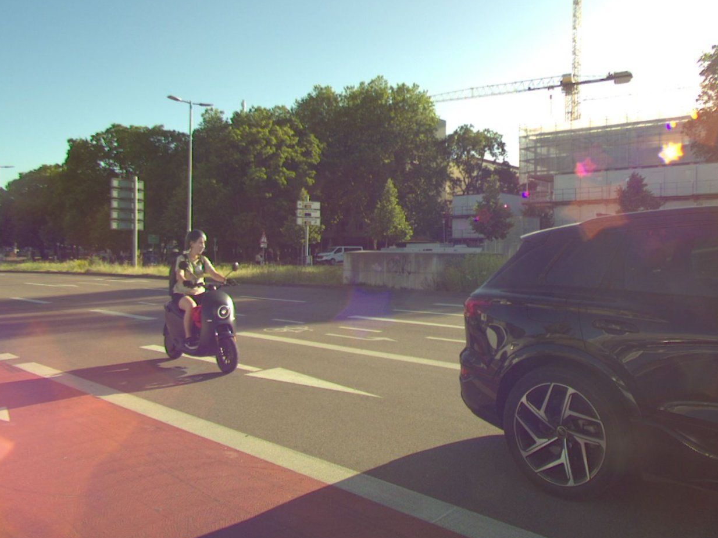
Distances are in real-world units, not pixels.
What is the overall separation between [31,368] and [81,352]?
1138 millimetres

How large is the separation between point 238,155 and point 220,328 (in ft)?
204

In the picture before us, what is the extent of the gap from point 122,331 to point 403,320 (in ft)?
16.7

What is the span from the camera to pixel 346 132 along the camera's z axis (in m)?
79.3

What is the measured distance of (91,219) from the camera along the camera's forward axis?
83.4 m

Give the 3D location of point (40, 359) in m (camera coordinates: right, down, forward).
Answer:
(-4.29, 1.18, 8.41)

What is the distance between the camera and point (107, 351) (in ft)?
29.1

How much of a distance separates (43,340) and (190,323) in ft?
13.9

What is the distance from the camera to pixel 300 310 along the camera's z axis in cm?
1361

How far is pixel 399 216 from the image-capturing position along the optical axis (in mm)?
40616

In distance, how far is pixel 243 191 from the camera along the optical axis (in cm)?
7086

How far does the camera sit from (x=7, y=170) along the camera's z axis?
5211 cm

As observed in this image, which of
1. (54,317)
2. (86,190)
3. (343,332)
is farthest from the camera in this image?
(86,190)

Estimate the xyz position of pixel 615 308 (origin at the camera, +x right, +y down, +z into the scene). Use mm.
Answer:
(1437, 218, 3145)

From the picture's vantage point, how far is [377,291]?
57.5 feet

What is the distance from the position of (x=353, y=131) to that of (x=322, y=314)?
6884 centimetres

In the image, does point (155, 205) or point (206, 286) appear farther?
point (155, 205)

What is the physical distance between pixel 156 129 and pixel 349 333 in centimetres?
7660

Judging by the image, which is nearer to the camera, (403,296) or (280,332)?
(280,332)

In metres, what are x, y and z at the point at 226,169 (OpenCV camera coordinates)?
(-14.44, -10.65, 65.12)

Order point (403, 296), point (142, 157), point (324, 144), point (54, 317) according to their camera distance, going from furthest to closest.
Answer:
1. point (142, 157)
2. point (324, 144)
3. point (403, 296)
4. point (54, 317)

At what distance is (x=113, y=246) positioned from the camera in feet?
242

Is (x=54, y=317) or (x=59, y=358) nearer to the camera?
(x=59, y=358)
